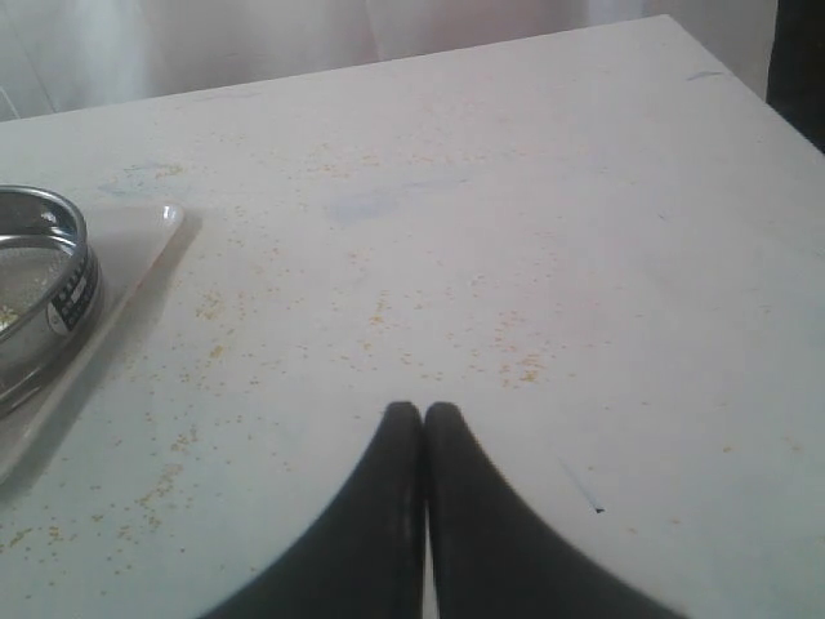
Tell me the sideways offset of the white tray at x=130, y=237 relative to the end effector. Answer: 20.3 centimeters left
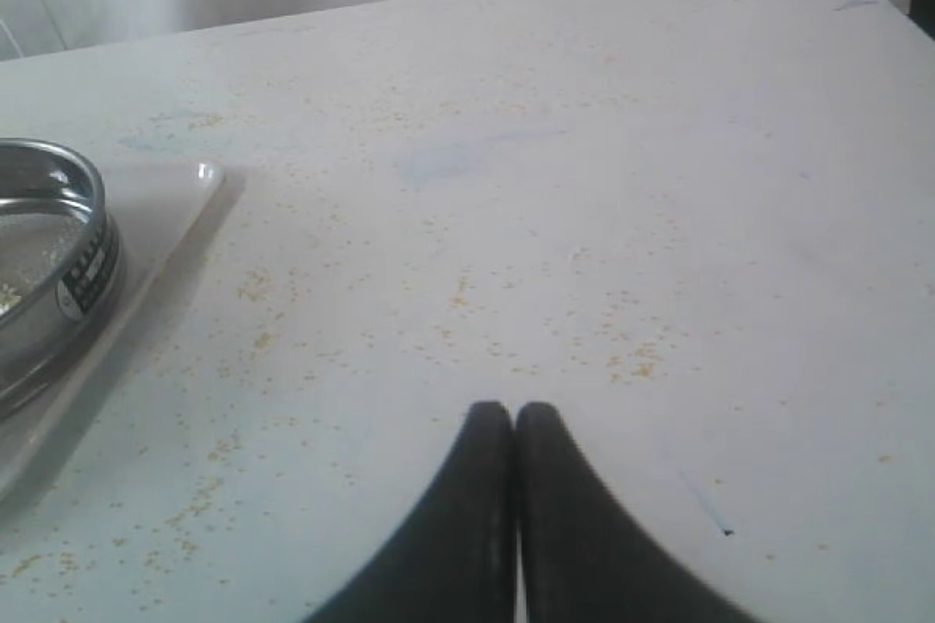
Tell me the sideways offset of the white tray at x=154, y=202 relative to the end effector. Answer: 20.6 centimeters left
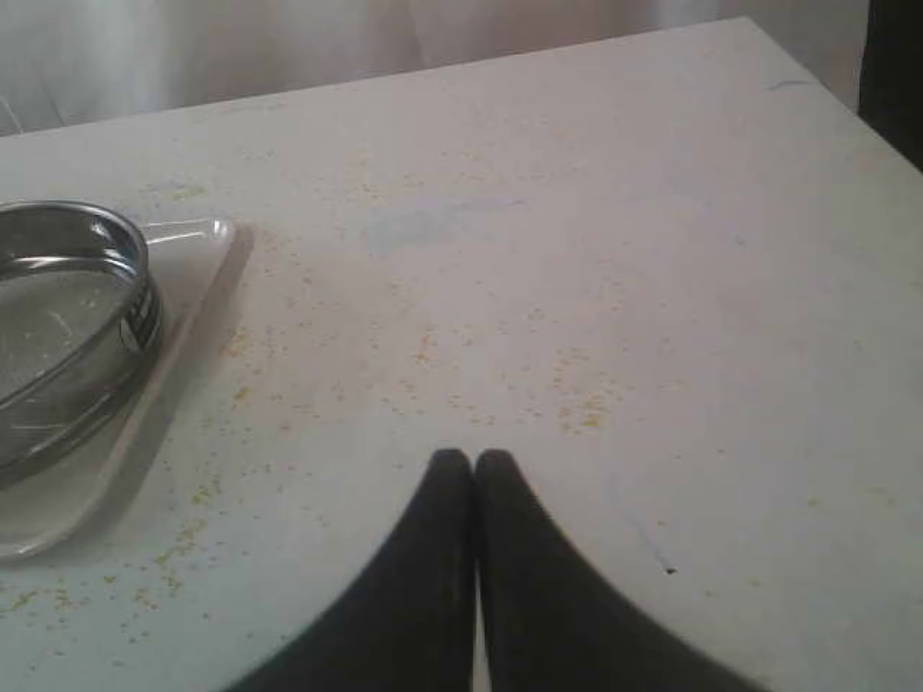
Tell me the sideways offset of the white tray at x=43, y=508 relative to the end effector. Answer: 18.7 centimeters left
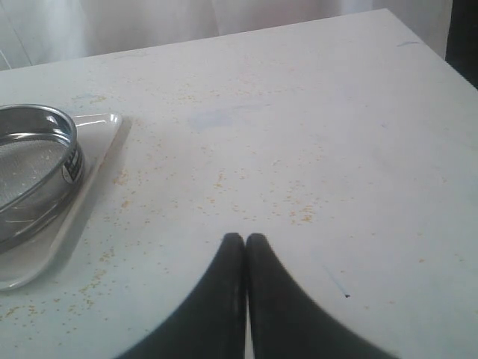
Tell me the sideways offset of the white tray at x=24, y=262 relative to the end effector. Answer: 18.6 centimeters left
